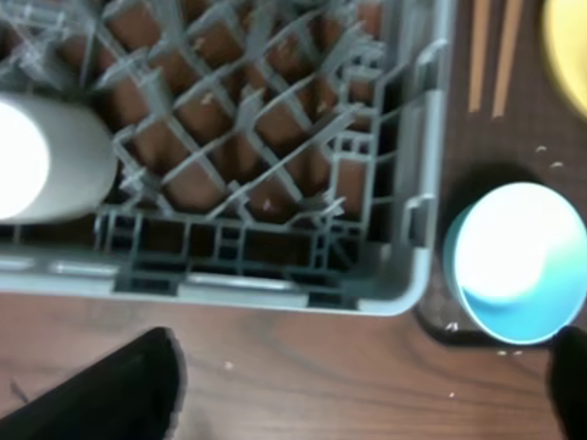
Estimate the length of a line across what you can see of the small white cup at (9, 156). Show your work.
True span ≈ 6.1 cm
Edge pixels: (7, 223), (11, 94)
Apparent span = √((11 − 7)² + (223 − 94)²) = 129 px
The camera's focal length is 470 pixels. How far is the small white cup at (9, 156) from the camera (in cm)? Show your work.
Distance from the camera = focal length × true span ÷ apparent span = 470 × 6.1 ÷ 129 = 22.2 cm
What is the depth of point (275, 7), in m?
0.34
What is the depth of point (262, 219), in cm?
33.1
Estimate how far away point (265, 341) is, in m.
0.34
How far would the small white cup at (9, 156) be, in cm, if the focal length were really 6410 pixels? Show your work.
Distance from the camera = focal length × true span ÷ apparent span = 6410 × 6.1 ÷ 129 = 303.1 cm
